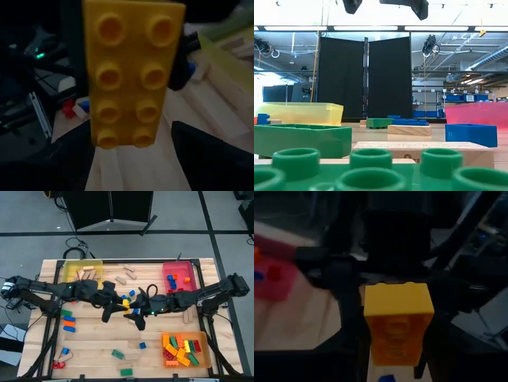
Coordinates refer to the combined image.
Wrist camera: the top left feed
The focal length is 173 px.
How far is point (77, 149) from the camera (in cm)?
7.1
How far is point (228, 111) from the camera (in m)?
0.377
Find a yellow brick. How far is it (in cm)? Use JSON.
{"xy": [131, 74], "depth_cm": 6.8}
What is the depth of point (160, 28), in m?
0.060
